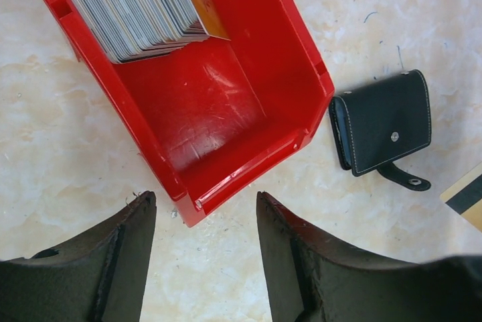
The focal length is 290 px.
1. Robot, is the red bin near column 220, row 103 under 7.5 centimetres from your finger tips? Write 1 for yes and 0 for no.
0
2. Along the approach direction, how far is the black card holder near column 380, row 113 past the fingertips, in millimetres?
125 millimetres.
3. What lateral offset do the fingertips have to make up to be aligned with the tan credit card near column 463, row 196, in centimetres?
19.7 centimetres to the right, approximately.
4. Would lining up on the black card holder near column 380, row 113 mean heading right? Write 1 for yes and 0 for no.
1
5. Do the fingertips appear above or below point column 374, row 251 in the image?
The fingertips appear above point column 374, row 251 in the image.
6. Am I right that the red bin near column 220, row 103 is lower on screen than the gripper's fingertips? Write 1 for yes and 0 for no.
0.
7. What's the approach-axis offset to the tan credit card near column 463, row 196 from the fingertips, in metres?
The tan credit card near column 463, row 196: 0.039 metres.
